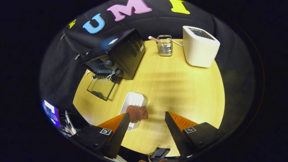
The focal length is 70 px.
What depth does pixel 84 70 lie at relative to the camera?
88.5cm

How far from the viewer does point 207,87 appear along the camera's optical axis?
0.692ft

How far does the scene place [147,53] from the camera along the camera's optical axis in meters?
0.41

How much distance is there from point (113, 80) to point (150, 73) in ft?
0.60

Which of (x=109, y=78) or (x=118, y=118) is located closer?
(x=118, y=118)

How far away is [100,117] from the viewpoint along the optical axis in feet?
0.97

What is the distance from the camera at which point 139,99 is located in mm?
255

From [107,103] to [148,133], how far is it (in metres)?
0.25

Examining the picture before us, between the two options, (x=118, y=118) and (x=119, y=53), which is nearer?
(x=118, y=118)

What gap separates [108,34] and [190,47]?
2.552 ft

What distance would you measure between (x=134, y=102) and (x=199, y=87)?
25.3 centimetres

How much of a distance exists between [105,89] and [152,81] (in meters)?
0.25

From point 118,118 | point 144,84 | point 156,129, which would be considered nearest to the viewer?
point 118,118

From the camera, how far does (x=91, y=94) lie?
404 millimetres

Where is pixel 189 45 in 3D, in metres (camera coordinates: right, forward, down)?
(0.155, 0.195, -0.160)

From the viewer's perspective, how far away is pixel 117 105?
298 millimetres

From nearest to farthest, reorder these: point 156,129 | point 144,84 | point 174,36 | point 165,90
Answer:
1. point 156,129
2. point 165,90
3. point 144,84
4. point 174,36

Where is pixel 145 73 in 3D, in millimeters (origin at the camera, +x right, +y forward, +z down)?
(-3, 336, -57)

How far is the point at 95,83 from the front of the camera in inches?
16.81

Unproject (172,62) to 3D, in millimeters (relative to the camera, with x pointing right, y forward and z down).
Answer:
(123, 315, -115)

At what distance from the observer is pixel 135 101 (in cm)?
26.2

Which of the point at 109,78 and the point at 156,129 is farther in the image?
the point at 109,78

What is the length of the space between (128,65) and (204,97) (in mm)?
332
